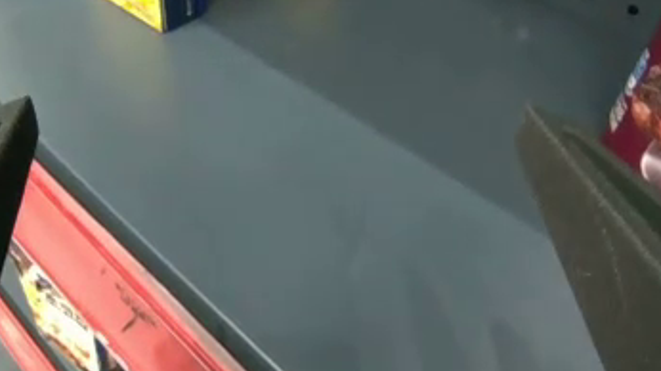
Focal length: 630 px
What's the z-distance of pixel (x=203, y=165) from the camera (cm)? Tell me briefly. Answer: Somewhere near 28.1 centimeters.
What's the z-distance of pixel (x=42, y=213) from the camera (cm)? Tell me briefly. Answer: Somewhere near 26.9 centimeters.
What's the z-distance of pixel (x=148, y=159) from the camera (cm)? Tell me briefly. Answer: Somewhere near 28.0 centimeters.
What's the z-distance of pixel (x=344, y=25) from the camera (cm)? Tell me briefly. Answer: Somewhere near 36.2 centimeters.
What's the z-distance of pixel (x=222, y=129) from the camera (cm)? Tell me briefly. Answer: Somewhere near 29.8 centimeters.
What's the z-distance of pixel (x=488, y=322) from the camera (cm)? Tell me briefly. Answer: Somewhere near 24.4 centimeters.
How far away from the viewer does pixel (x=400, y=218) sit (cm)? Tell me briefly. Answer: Around 27.2 centimeters.
